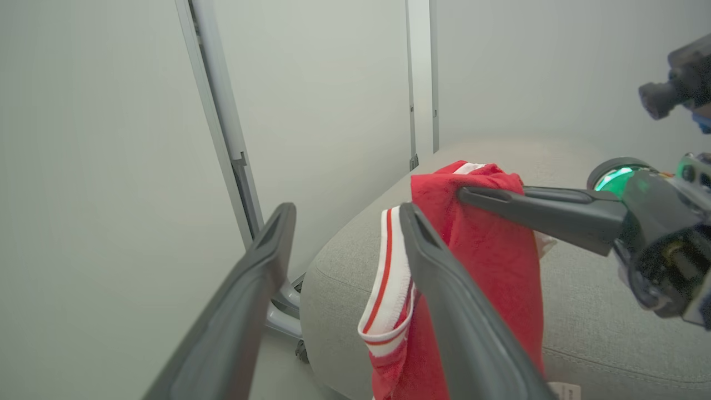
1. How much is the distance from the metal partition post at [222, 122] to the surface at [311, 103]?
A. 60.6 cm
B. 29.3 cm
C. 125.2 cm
B
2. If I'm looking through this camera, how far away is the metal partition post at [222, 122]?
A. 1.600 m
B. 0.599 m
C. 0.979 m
B
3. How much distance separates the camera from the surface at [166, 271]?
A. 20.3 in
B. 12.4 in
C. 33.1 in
A
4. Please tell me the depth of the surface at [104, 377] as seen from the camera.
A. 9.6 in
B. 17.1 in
B
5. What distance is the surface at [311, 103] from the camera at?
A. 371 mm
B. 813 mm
B
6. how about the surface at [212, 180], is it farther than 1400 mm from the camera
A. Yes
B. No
B
